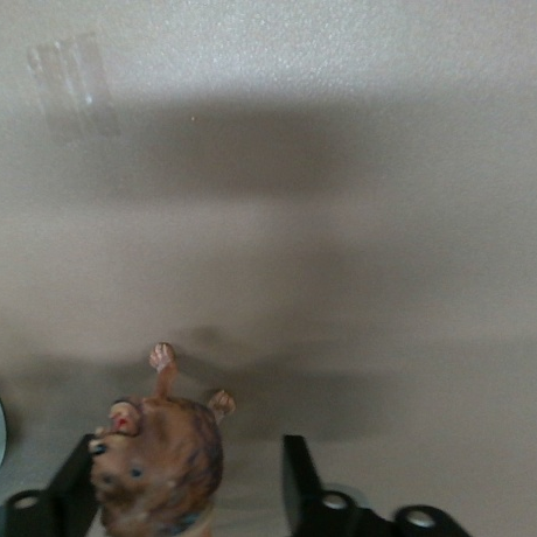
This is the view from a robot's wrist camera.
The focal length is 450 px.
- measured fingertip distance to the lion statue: 2.3 inches
